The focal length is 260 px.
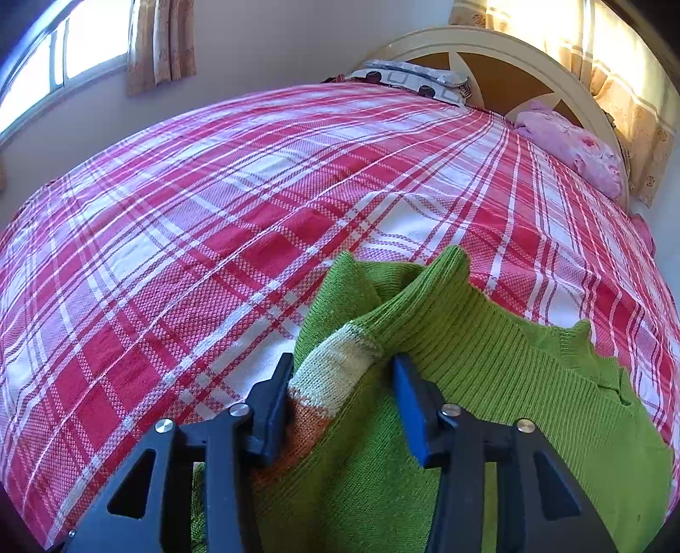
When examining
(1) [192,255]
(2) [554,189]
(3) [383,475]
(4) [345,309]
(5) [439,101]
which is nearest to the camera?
(3) [383,475]

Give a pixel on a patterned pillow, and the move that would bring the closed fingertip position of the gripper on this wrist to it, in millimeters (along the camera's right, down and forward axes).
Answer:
[417, 81], offset (354, -1048, 780)

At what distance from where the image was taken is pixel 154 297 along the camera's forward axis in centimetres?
14.3

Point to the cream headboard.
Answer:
(502, 55)

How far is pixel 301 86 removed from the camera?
0.757 metres

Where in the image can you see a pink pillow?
(574, 153)

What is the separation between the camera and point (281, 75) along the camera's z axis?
1.292m

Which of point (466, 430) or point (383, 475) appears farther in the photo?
point (383, 475)

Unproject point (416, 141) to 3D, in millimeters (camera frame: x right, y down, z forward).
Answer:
(124, -254, 373)

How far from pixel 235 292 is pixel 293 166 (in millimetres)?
170

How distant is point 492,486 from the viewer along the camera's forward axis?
7.5cm

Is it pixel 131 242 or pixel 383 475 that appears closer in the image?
pixel 383 475

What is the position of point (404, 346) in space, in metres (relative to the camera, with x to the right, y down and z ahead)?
(0.028, 0.024, 0.114)

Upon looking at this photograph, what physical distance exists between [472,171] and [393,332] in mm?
335

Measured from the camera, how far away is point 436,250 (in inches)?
7.59

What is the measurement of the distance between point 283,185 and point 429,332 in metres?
0.190

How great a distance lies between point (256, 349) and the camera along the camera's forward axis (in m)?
0.137

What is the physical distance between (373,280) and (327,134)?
30.0 centimetres

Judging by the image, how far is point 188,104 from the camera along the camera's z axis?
38.44 inches

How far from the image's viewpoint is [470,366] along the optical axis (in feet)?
0.393
